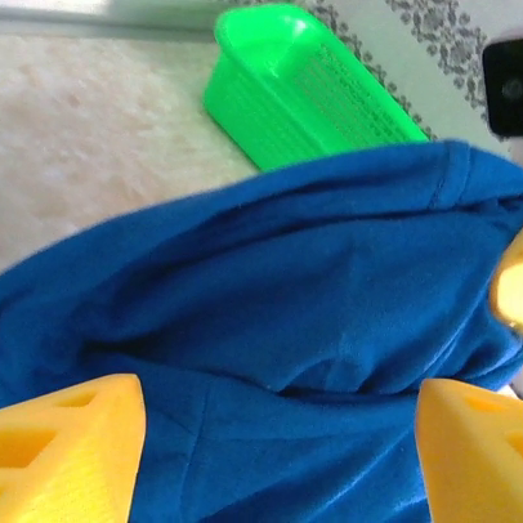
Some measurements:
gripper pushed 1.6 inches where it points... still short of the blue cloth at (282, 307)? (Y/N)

Y.

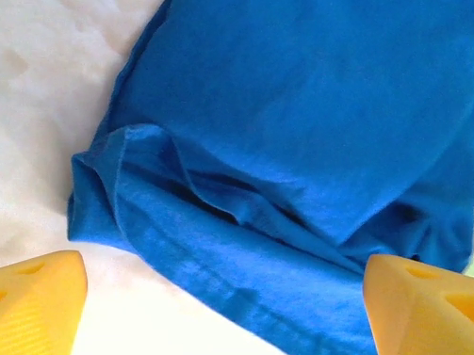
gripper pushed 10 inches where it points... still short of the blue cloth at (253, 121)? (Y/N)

N.

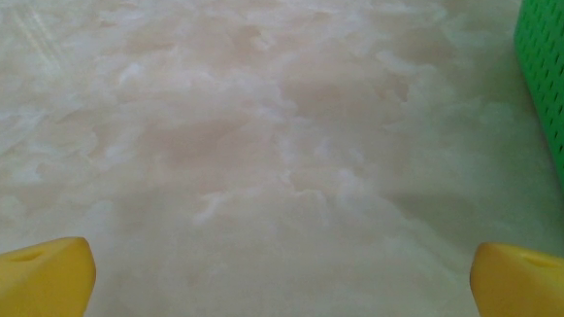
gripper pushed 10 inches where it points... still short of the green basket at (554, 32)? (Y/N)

N.

